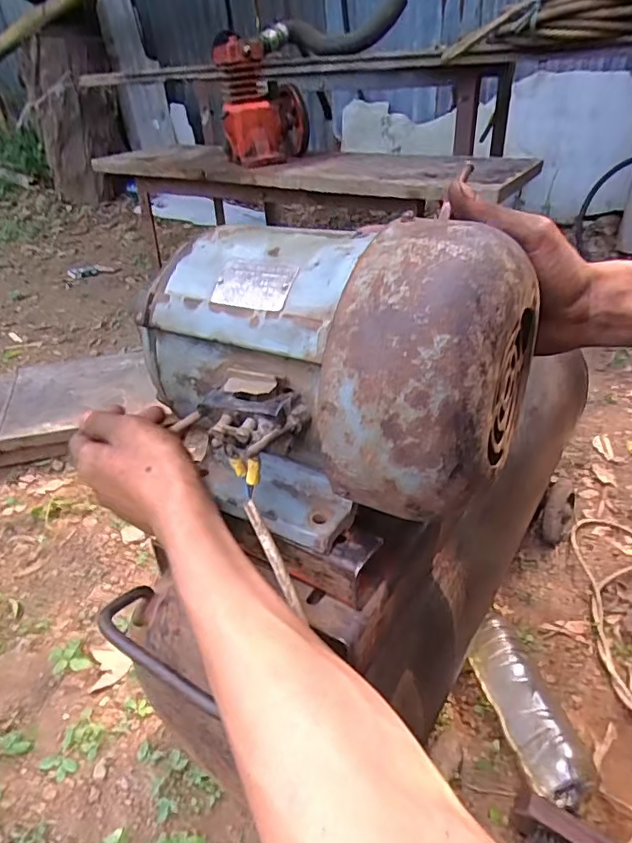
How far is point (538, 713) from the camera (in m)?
0.529
